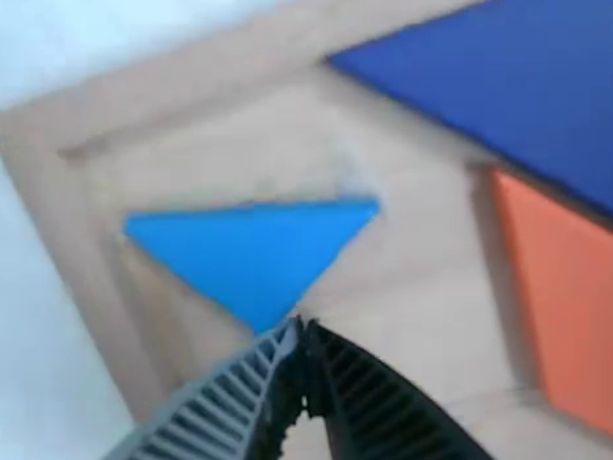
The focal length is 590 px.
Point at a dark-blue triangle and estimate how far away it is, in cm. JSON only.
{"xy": [521, 89], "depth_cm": 9.9}
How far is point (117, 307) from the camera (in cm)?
11.9
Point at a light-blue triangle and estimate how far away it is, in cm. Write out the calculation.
Location: (254, 253)
Edge pixels: (250, 205), (261, 332)
Span in the image = sqrt((261 - 250)**2 + (332 - 205)**2) = 127 px
Physical span ~ 2.4 cm
Depth = focal length * physical span / span in the image = 590 * 2.4 / 127 = 11.1 cm
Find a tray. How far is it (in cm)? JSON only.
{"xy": [37, 181], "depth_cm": 10.6}
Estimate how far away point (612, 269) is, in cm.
10.7
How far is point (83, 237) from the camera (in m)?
0.11
